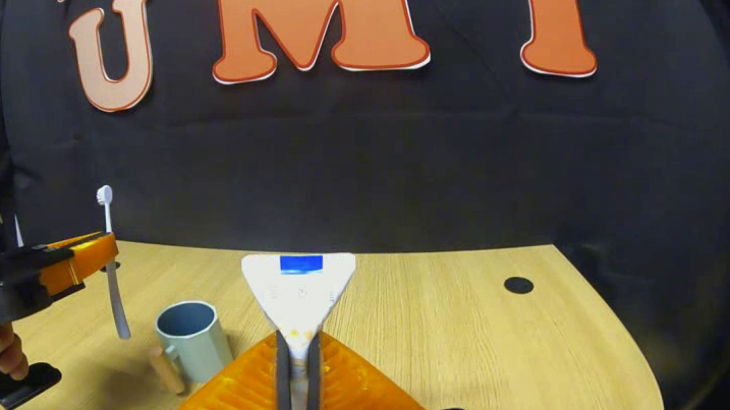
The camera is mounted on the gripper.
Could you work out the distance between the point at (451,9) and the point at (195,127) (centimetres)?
About 50.6 centimetres.

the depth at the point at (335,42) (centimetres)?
About 44.0 centimetres.

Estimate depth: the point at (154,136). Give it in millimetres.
About 542 millimetres.

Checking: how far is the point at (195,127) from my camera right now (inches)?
About 20.9 inches.

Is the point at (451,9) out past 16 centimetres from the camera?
Yes.

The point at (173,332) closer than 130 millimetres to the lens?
No.

